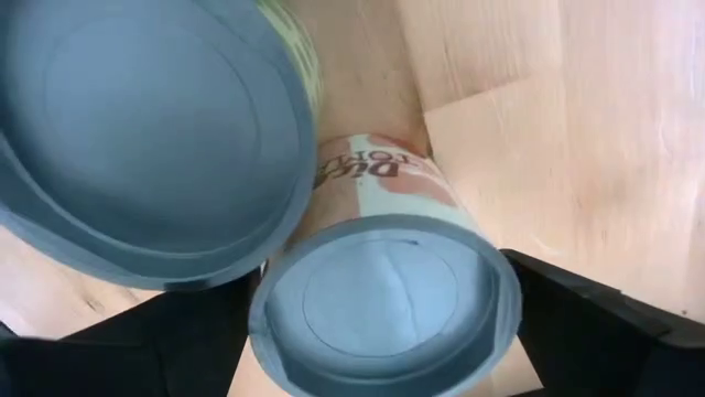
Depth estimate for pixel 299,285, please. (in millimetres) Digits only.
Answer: 83
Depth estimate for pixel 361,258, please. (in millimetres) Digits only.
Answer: 82
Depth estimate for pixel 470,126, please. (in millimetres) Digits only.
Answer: 118
